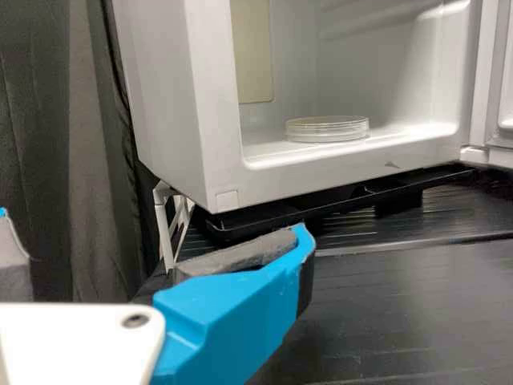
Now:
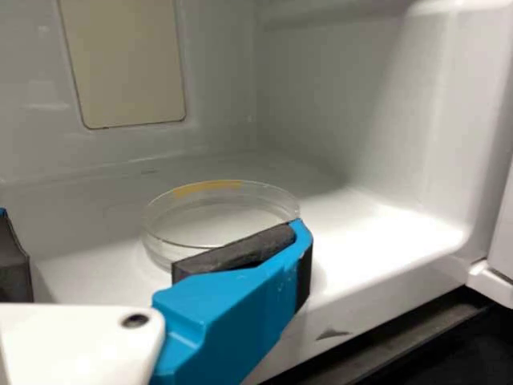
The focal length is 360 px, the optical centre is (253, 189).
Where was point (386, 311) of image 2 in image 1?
[416, 162]
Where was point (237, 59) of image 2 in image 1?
[305, 61]
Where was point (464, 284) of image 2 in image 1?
[458, 159]
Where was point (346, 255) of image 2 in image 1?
[394, 137]
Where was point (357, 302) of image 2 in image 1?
[402, 152]
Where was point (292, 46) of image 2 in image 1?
[345, 48]
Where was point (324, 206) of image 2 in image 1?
[375, 131]
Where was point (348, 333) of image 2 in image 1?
[399, 167]
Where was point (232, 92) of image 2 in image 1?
[301, 83]
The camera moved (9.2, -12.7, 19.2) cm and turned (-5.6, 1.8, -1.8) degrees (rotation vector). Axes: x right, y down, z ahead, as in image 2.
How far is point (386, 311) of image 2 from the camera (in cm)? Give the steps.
In image 1: (416, 162)
Lens distortion: small
Without the rotation = (416, 162) rotated by (5.6, -1.8, 1.8) degrees = (406, 132)
Shift in y = 132 − 311 = -179 px
Pixels from centre = 132 − 189 = -57 px
Depth = (focal length × move down − pixels from centre × move ahead) / shift = (360 × (-12.7) − (-57) × 19.2) / (-179) = (-4572 − (-1094.4)) / (-179) = -3477.6 / (-179) = 19.4 cm
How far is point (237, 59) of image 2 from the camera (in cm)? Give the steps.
In image 1: (305, 61)
Lens distortion: small
Without the rotation = (305, 61) rotated by (5.6, -1.8, 1.8) degrees = (300, 22)
Shift in x = 300 − 237 = 63 px
Pixels from centre = 300 − 253 = 47 px
Depth = (focal length × move right − pixels from centre × move ahead) / shift = (360 × 9.2 − 47 × 19.2) / 63 = (3312 − 902.4) / 63 = 2409.6 / 63 = 38.2 cm
